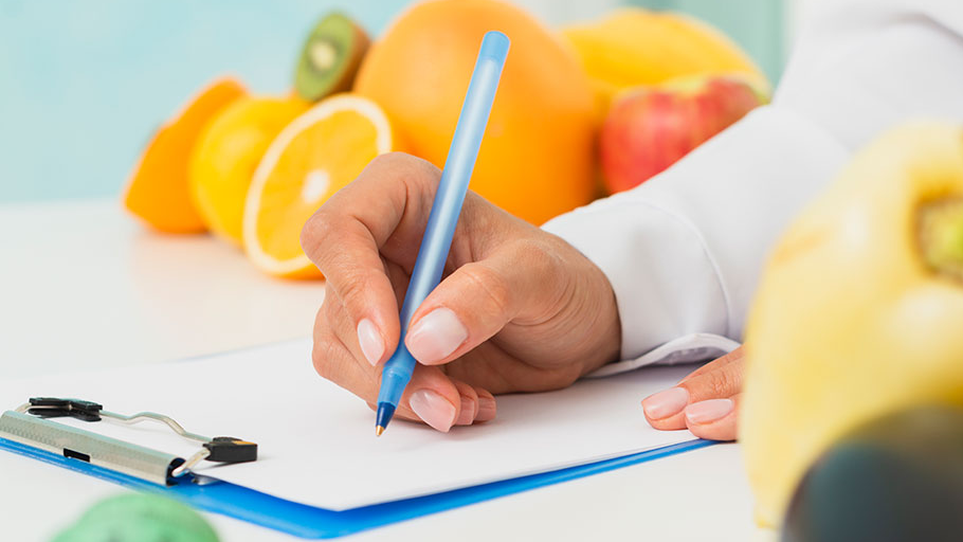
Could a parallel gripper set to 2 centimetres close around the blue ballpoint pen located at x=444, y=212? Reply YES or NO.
YES
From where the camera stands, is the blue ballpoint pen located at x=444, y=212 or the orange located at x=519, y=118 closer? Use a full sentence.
Of the blue ballpoint pen located at x=444, y=212 and the orange located at x=519, y=118, the camera is closer to the blue ballpoint pen.
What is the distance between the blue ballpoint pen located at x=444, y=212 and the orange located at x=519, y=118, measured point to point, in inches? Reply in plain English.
Straight-line distance, the blue ballpoint pen located at x=444, y=212 to the orange located at x=519, y=118: 12.1 inches.
